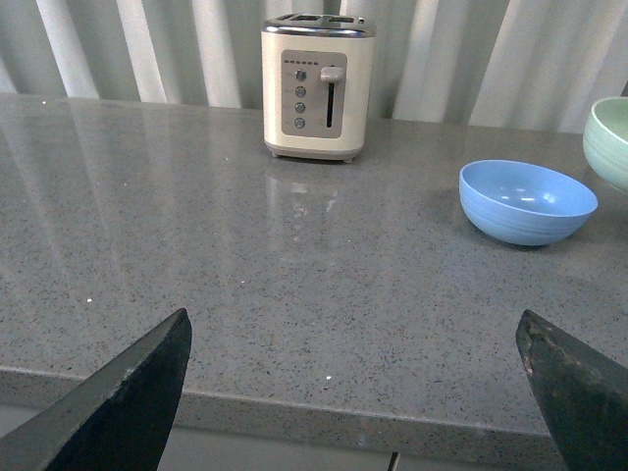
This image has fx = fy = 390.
**Question:** 0.4 m: is the spot at pixel (451, 157) farther than that from the camera? (yes/no)
**Answer:** yes

**Question:** What depth does the camera see the spot at pixel (109, 288) at? Answer in a sentence.
**Answer:** The distance between the lens and the spot at pixel (109, 288) is 0.327 m.

**Question:** How much is the distance from the spot at pixel (289, 122) to the spot at pixel (451, 157)? Answer in a sentence.
**Answer:** distance from the spot at pixel (289, 122) to the spot at pixel (451, 157) is roughly 0.274 m

**Question:** Say the depth of the spot at pixel (520, 272). Answer in a sentence.
**Answer:** From the viewpoint of this photo, the spot at pixel (520, 272) is 0.367 m away.

**Question:** Along the viewing direction, how far away is the spot at pixel (231, 355)? Answer in a sentence.
**Answer:** The depth at the spot at pixel (231, 355) is 0.274 m.

